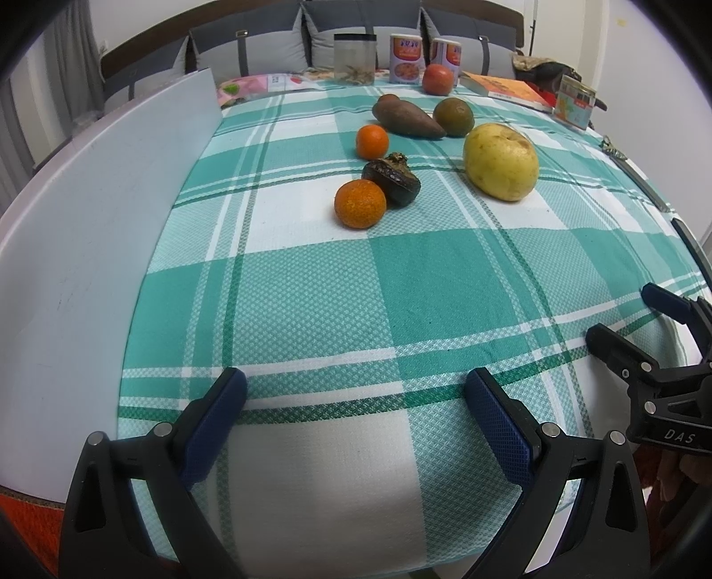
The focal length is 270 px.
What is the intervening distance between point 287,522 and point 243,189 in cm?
22.4

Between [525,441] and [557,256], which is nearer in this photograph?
[525,441]

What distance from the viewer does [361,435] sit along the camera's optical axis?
0.322 feet

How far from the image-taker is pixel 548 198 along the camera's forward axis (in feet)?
0.638

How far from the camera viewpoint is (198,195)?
0.672 ft

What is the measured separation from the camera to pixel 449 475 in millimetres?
86

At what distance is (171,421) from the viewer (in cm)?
9.8

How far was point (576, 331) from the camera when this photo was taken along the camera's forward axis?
0.388ft

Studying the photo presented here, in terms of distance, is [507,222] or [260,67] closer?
[507,222]

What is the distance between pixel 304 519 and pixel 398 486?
0.127 ft

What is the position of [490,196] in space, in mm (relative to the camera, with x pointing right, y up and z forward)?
(110, 79, 189)

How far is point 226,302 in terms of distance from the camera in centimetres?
13.7

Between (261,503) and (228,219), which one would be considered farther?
(228,219)

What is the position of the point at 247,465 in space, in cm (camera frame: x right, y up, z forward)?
(-4.3, -6.9, 9.0)

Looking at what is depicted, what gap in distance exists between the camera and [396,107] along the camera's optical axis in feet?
0.775

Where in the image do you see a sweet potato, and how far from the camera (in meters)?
[407,116], 0.235 meters

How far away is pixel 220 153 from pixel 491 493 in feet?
1.183

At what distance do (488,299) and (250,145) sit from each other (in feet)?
0.912
